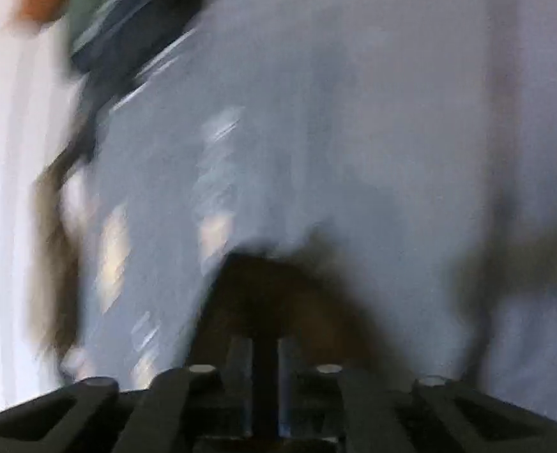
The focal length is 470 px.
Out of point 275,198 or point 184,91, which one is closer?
point 275,198

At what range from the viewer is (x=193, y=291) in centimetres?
44.8

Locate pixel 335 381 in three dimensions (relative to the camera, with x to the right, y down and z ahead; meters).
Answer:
(0.011, 0.031, 0.092)

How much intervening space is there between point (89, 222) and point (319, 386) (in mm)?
1463

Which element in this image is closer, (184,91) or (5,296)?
(184,91)

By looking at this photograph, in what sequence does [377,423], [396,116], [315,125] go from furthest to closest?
[315,125] > [396,116] > [377,423]

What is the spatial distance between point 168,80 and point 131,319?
0.390 metres

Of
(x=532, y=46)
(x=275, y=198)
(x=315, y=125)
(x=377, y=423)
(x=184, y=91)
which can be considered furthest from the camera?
(x=184, y=91)

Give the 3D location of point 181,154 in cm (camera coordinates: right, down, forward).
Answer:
(-10.2, -7.6, 49.8)

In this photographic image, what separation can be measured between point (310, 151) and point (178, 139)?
29.1 cm

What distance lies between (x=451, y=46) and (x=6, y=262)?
1.828 m

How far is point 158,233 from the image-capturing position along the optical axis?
0.582 meters

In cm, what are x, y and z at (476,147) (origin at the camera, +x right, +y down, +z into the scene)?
(7.3, -2.9, 16.6)

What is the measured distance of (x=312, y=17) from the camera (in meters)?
0.261

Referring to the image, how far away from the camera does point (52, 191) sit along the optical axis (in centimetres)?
149.8

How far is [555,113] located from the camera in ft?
0.466

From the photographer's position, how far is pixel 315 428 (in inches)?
3.40

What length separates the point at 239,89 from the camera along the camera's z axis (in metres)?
0.356

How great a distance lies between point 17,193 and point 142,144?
116.4cm

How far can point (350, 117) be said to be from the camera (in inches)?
8.98

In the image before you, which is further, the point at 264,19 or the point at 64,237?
the point at 64,237

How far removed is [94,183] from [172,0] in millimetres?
1071

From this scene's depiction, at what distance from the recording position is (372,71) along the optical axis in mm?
214
